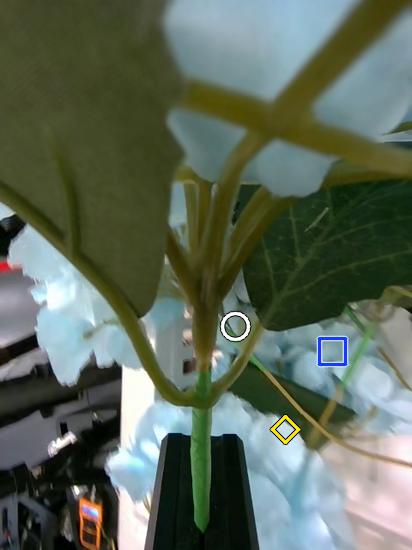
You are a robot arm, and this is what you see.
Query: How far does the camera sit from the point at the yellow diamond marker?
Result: 216 mm
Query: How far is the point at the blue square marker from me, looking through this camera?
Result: 221 mm
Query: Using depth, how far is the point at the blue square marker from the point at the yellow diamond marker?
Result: 59 mm
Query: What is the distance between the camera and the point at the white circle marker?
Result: 252 mm
